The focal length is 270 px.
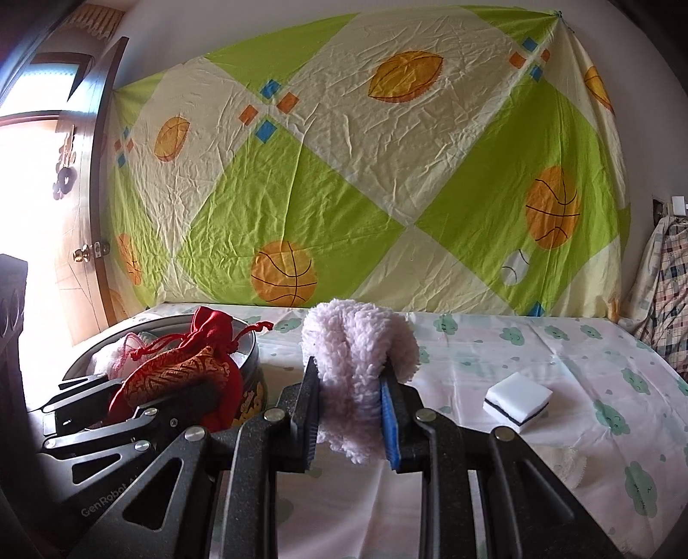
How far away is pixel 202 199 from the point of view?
0.498m

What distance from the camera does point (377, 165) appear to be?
41.2cm

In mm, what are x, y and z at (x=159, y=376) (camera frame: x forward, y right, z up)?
(115, -104, -45)

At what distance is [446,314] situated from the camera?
0.479 meters

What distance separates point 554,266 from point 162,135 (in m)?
0.964

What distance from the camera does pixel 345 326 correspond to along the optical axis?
0.122 m

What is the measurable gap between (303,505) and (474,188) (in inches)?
19.45

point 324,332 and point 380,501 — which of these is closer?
point 324,332

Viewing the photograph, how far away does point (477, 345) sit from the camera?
0.361 meters

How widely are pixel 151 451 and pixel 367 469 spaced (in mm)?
163

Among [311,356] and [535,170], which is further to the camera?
[535,170]

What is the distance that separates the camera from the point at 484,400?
0.225m

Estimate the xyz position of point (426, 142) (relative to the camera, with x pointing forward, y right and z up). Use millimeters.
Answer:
(382, 136, 262)

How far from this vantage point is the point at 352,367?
0.342 feet

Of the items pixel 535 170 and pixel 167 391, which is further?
pixel 535 170

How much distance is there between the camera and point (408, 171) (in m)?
0.406

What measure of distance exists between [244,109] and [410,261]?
0.465m
